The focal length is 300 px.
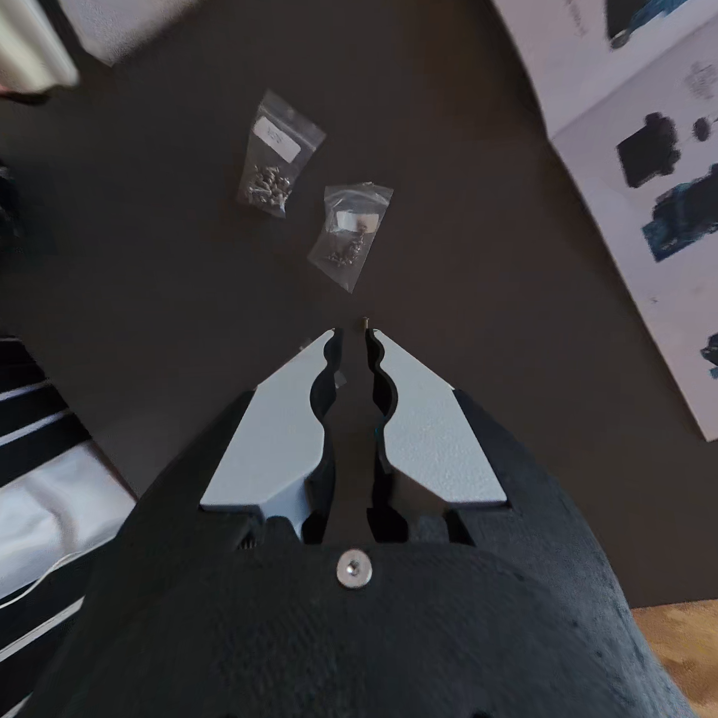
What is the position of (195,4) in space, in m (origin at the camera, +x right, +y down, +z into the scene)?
(-0.084, -0.182, 0.155)

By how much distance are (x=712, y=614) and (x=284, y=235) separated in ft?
8.739

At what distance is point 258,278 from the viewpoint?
197 millimetres

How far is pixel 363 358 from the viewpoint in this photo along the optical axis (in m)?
0.206

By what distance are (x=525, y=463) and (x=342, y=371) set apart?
0.487 ft

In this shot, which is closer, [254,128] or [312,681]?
[312,681]

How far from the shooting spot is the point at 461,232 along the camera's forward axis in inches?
6.80

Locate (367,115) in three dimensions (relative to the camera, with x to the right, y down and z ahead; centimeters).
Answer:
(0.5, -13.0, 16.1)

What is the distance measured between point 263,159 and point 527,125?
142 mm

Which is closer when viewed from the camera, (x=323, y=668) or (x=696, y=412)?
(x=323, y=668)

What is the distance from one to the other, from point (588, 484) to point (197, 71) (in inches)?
13.96

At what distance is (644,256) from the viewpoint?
0.164 m

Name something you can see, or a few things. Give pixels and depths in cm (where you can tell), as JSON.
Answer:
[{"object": "tiny loose screw", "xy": [364, 321]}, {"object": "white label", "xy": [276, 138], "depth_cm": 16.4}, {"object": "dark table", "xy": [466, 272], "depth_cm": 17.9}]

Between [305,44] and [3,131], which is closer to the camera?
[305,44]

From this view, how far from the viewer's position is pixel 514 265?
0.573 ft

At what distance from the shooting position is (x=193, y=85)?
0.167m

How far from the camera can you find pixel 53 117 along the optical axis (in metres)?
0.182

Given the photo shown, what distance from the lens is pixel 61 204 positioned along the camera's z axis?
0.653 feet
